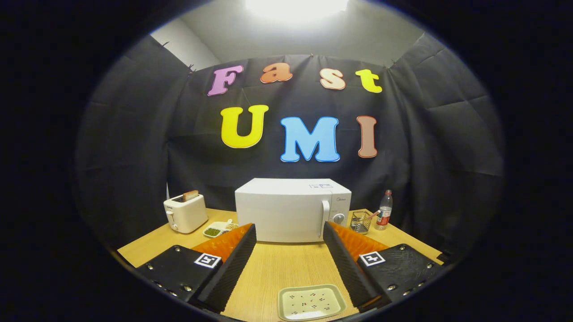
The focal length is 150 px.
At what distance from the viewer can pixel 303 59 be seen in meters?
0.799

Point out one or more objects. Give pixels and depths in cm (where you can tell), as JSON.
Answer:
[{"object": "round knob", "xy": [339, 218], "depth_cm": 45.6}, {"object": "plastic bottle", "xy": [384, 210], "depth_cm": 50.5}, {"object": "white toaster", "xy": [185, 213], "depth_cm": 43.1}, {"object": "small white dish", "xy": [216, 230], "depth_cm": 51.4}, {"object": "clear glass", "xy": [360, 222]}]

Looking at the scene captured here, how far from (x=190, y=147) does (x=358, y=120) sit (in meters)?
1.080

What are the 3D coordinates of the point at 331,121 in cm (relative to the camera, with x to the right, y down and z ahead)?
(24.0, -30.8, 80.4)

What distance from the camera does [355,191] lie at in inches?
31.72

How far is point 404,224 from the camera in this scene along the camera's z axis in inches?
28.98

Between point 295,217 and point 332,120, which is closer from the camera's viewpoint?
point 295,217

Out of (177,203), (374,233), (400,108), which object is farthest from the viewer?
(400,108)

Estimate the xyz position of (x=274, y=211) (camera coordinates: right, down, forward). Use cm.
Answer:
(-5.2, 16.8, 45.6)

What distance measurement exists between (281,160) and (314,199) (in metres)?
0.421

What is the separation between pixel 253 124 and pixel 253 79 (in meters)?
0.403

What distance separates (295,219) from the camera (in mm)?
460

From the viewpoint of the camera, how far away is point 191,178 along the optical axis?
78.7 centimetres

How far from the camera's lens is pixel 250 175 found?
2.686ft

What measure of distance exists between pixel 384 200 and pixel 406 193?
0.453 m

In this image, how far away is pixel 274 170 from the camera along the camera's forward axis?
32.39 inches

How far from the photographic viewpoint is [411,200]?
71.6 cm

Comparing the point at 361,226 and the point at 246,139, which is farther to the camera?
the point at 246,139
